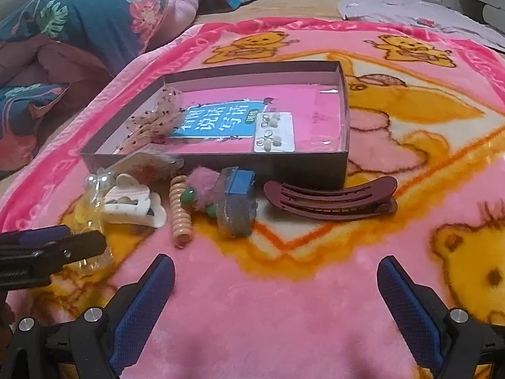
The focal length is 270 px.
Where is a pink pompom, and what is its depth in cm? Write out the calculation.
Pixel: (201, 180)
Endpoints: (195, 204), (205, 167)
Size in the image = sqrt((205 - 195)^2 + (204 - 167)^2) = 38 px
Real size: about 3.1 cm
Distance from the camera = focal length * real size / size in the image = 270 * 3.1 / 38 = 22.0 cm
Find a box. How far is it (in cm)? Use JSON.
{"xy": [301, 94], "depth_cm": 36.0}
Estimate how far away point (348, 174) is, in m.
0.249
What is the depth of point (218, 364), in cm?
13.8
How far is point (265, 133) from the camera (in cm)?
27.3
